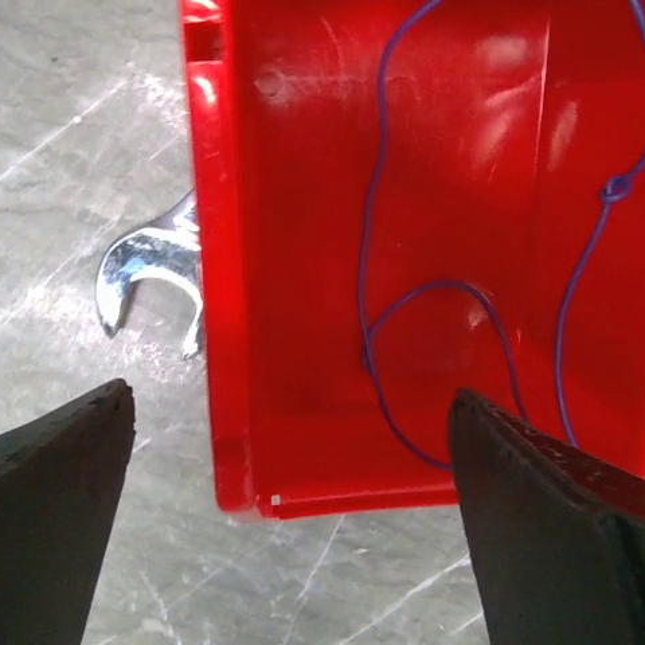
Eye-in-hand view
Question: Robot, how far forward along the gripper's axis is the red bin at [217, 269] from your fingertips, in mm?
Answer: Approximately 14 mm.

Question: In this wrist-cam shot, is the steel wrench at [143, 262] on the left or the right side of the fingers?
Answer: Hmm, left.

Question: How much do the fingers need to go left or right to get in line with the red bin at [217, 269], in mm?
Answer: Just about 17 mm left.

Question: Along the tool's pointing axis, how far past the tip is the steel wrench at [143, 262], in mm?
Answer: About 66 mm, forward only.

